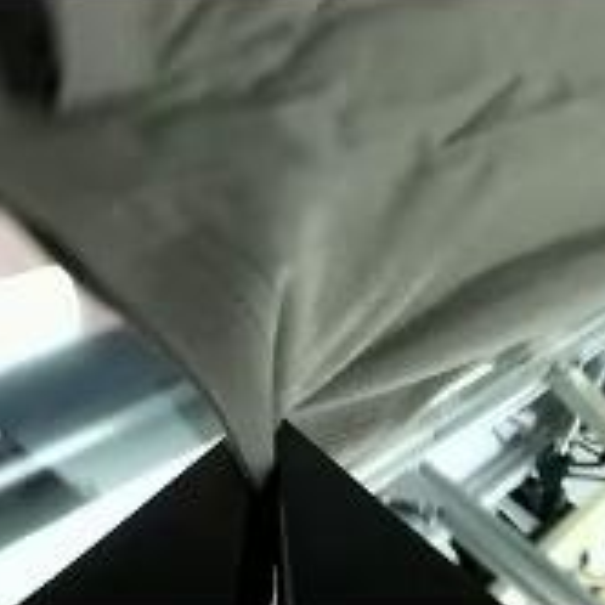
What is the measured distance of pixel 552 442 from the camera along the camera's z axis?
789 mm

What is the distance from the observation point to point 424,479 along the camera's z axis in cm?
53.6

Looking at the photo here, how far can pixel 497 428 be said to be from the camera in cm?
66.9

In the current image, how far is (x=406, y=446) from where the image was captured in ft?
1.79

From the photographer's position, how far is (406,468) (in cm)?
54.0

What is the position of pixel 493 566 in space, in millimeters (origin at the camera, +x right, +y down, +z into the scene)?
(112, 155, 517)

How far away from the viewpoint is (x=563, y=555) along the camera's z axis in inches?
41.09

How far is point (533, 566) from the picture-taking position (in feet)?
1.68

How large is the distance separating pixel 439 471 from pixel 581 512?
1.768 ft

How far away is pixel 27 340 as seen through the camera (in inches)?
11.26

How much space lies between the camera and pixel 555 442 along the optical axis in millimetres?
793

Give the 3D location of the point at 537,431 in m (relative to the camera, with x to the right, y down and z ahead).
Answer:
(0.207, 0.114, 0.781)

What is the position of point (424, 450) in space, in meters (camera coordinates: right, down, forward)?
(0.077, 0.093, 0.555)
